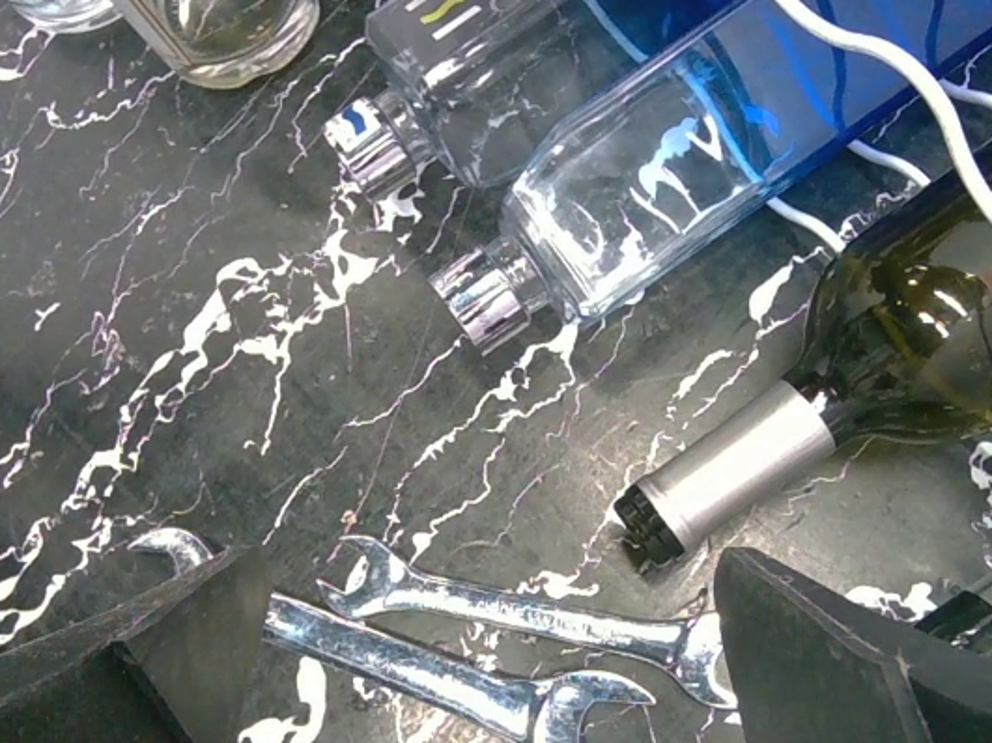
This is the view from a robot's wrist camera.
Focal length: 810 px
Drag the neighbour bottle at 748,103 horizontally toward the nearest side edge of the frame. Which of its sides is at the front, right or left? right
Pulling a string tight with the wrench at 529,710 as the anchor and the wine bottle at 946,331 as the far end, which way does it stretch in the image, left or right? right
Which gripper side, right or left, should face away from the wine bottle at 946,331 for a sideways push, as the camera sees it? left
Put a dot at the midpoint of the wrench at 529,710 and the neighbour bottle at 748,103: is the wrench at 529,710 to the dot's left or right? left
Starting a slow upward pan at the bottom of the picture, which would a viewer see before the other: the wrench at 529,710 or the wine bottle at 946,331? the wrench
